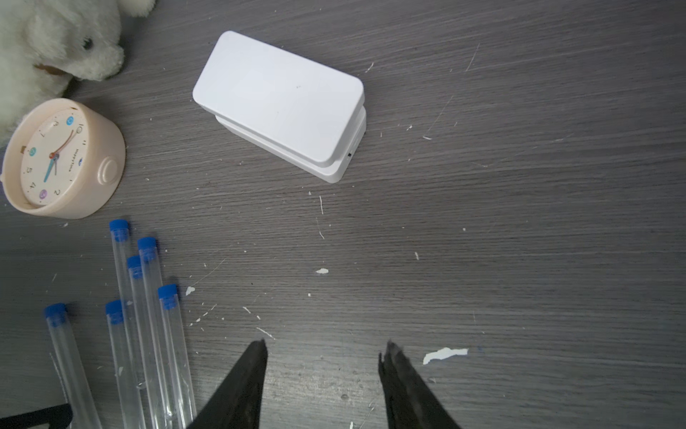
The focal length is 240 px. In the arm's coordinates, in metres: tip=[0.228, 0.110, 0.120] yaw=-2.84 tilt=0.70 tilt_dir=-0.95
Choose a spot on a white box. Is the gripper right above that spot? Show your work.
White box: pixel (284, 102)
Going straight down, the gripper lands at: (366, 308)
Error right in the picture ~ -0.053 m
Error up in the picture ~ 0.147 m
Picture right, in the arm's axes = (cos(yaw), sin(yaw)) = (cos(-2.84), sin(-2.84)) = (-0.955, -0.297)
Picture up, in the arm's axes = (-sin(yaw), cos(yaw)) = (0.297, -0.955)
Move = error right * picture right + error up * picture up = -0.053 * (-0.955, -0.297) + 0.147 * (0.297, -0.955) = (0.094, -0.125) m
Goal = tip + move = (0.228, 0.110) + (0.094, -0.125) = (0.322, -0.015) m
Distance to move = sqrt(0.094**2 + (-0.125)**2) = 0.156 m
Lined up (within 0.02 m)? 0.156 >= 0.02, so no
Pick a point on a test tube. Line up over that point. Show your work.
Test tube: pixel (72, 379)
Going straight down, the gripper lands at: (366, 308)
Error right in the picture ~ -0.301 m
Error up in the picture ~ -0.077 m
Picture right, in the arm's axes = (cos(yaw), sin(yaw)) = (cos(-2.84), sin(-2.84)) = (-0.955, -0.297)
Picture up, in the arm's axes = (-sin(yaw), cos(yaw)) = (0.297, -0.955)
Move = error right * picture right + error up * picture up = -0.301 * (-0.955, -0.297) + (-0.077) * (0.297, -0.955) = (0.265, 0.163) m
Goal = tip + move = (0.228, 0.110) + (0.265, 0.163) = (0.493, 0.273) m
Distance to move = sqrt(0.265**2 + 0.163**2) = 0.311 m
Lined up before the move (within 0.02 m)? 0.311 >= 0.02, so no
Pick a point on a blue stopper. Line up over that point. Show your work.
Blue stopper: pixel (113, 307)
Going straight down, the gripper lands at: (366, 308)
Error right in the picture ~ -0.250 m
Error up in the picture ~ -0.008 m
Picture right, in the arm's axes = (cos(yaw), sin(yaw)) = (cos(-2.84), sin(-2.84)) = (-0.955, -0.297)
Picture up, in the arm's axes = (-sin(yaw), cos(yaw)) = (0.297, -0.955)
Move = error right * picture right + error up * picture up = -0.250 * (-0.955, -0.297) + (-0.008) * (0.297, -0.955) = (0.236, 0.082) m
Goal = tip + move = (0.228, 0.110) + (0.236, 0.082) = (0.464, 0.192) m
Distance to move = sqrt(0.236**2 + 0.082**2) = 0.250 m
Lined up before the move (within 0.02 m)? 0.250 >= 0.02, so no
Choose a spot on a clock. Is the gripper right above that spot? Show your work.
Clock: pixel (65, 154)
Going straight down, the gripper lands at: (366, 308)
Error right in the picture ~ -0.313 m
Error up in the picture ~ 0.139 m
Picture right, in the arm's axes = (cos(yaw), sin(yaw)) = (cos(-2.84), sin(-2.84)) = (-0.955, -0.297)
Picture up, in the arm's axes = (-sin(yaw), cos(yaw)) = (0.297, -0.955)
Move = error right * picture right + error up * picture up = -0.313 * (-0.955, -0.297) + 0.139 * (0.297, -0.955) = (0.340, -0.040) m
Goal = tip + move = (0.228, 0.110) + (0.340, -0.040) = (0.568, 0.070) m
Distance to move = sqrt(0.340**2 + (-0.040)**2) = 0.342 m
Lined up (within 0.02 m)? 0.342 >= 0.02, so no
